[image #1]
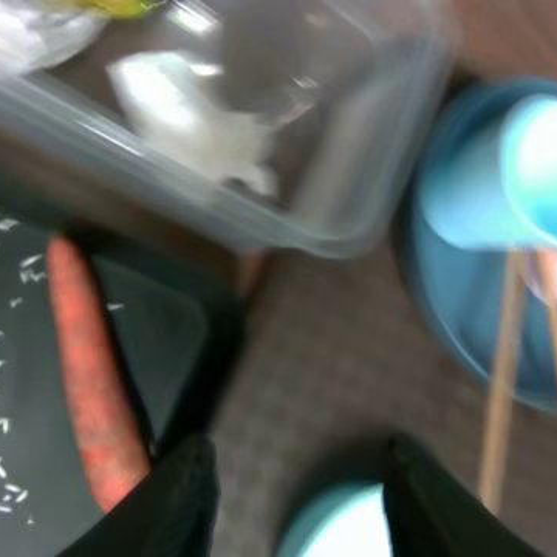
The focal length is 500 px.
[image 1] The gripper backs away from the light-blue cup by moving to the left.
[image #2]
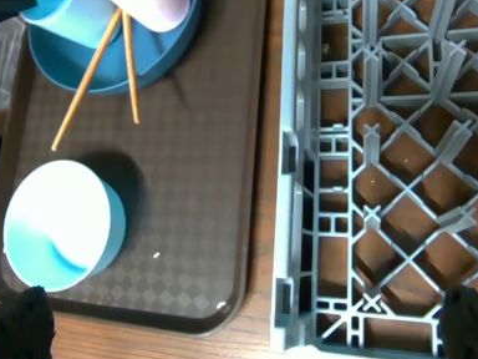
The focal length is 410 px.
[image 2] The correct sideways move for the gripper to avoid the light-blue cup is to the right.
